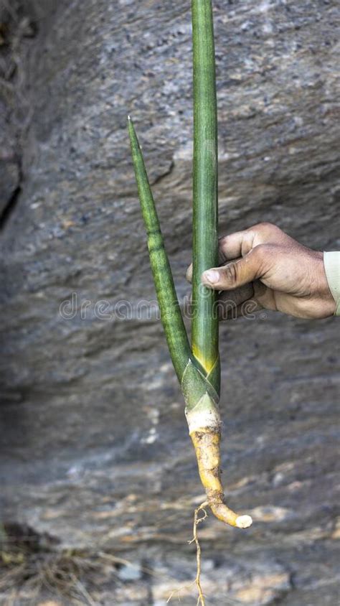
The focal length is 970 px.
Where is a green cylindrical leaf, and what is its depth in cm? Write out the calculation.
Location: (161, 265)
Endpoints: (128, 120), (180, 381)
Size in the image = √((180 − 128)² + (381 − 120)²) = 266 px
Physical size ≈ 20.0 cm
Distance from the camera = focal length × physical size ÷ size in the image = 970 × 20.0 ÷ 266 = 72.9 cm
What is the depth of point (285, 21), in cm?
85.3
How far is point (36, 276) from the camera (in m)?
1.024
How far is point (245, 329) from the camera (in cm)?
101.4
